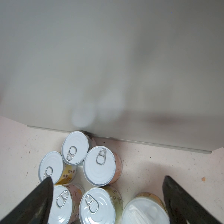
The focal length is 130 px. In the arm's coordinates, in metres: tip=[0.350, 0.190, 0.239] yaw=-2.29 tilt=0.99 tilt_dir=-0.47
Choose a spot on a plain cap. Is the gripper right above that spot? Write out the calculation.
Plain cap: pixel (144, 210)
Spot straight below the gripper: (139, 181)
Offset right in the picture ~ 0.012 m
Offset up in the picture ~ -0.037 m
Picture right, in the arm's axes = (cos(yaw), sin(yaw)) = (cos(-2.29), sin(-2.29)) = (-0.659, -0.752)
Picture up, in the arm's axes = (-sin(yaw), cos(yaw)) = (0.752, -0.659)
Move = offset right * picture right + offset up * picture up = 0.012 * (-0.659, -0.752) + (-0.037) * (0.752, -0.659) = (-0.036, 0.015) m
Goal = tip + move = (0.350, 0.190) + (-0.036, 0.015) = (0.314, 0.205) m
Distance to move = sqrt((-0.036)**2 + 0.015**2) = 0.039 m
Lined up (within 0.02 m)? 0.039 >= 0.02, so no
